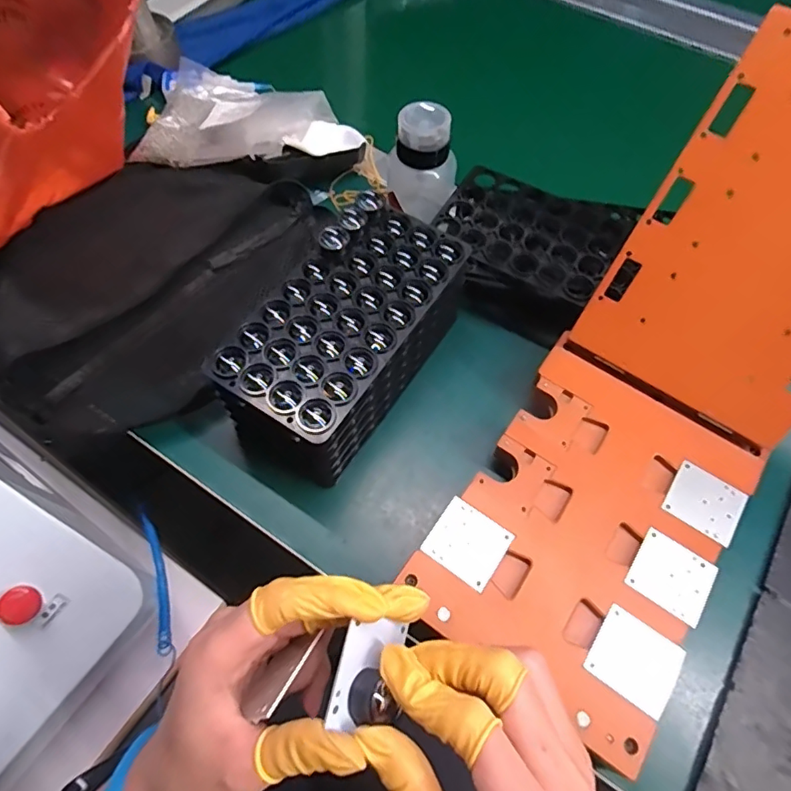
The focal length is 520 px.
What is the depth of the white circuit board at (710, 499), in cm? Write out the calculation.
Opposite edges: (670, 484), (738, 523)
Actual size ≈ 5.4 cm
Size in the image = √((738 − 670)² + (523 − 484)²) = 78 px
Depth = focal length × actual size ÷ size in the image = 520 × 5.4 ÷ 78 = 36.0 cm
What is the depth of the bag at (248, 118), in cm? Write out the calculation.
Opposite edges: (160, 112), (365, 139)
Actual size ≈ 21.9 cm
Size in the image = √((365 − 160)² + (139 − 112)²) = 207 px
Depth = focal length × actual size ÷ size in the image = 520 × 21.9 ÷ 207 = 55.0 cm
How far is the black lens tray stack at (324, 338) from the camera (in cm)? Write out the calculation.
Opposite edges: (424, 223), (256, 446)
Actual size ≈ 21.3 cm
Size in the image = √((424 − 256)² + (446 − 223)²) = 279 px
Depth = focal length × actual size ÷ size in the image = 520 × 21.3 ÷ 279 = 39.7 cm
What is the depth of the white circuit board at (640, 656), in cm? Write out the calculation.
Opposite edges: (596, 635), (675, 687)
Actual size ≈ 5.7 cm
Size in the image = √((675 − 596)² + (687 − 635)²) = 95 px
Depth = focal length × actual size ÷ size in the image = 520 × 5.7 ÷ 95 = 31.2 cm
